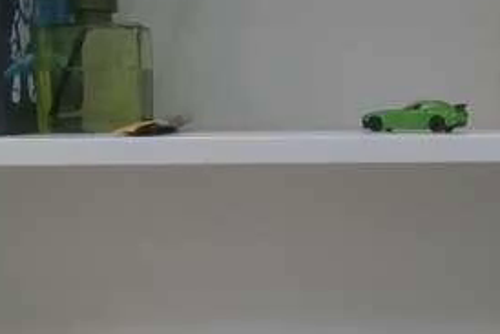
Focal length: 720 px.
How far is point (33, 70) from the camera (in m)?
0.58
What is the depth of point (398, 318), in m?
0.75
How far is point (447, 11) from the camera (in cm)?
70.4
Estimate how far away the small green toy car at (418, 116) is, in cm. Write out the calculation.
Real span ≈ 8.0 cm
Edges: (364, 116), (468, 116)
Span in the image = 468 − 364 = 104 px
Depth = focal length × real span / span in the image = 720 × 8.0 / 104 = 55.4 cm
